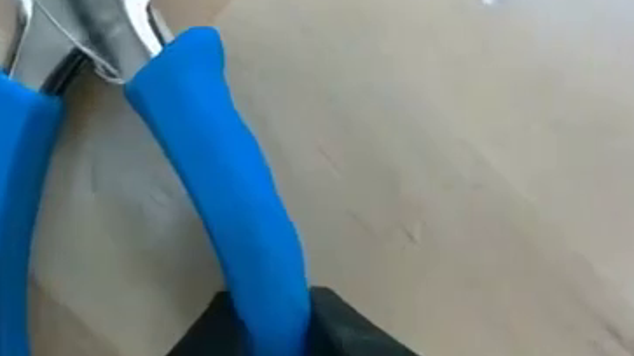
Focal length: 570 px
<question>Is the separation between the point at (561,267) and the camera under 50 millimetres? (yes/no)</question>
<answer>no</answer>
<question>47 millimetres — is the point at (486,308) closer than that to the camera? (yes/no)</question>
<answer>no</answer>
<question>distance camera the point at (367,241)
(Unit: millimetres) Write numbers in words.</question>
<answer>one hundred six millimetres</answer>
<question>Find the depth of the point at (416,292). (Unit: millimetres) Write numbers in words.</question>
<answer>one hundred eight millimetres</answer>
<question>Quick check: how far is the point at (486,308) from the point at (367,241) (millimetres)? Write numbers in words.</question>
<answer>twenty-five millimetres</answer>
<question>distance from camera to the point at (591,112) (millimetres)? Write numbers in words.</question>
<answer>one hundred nine millimetres</answer>
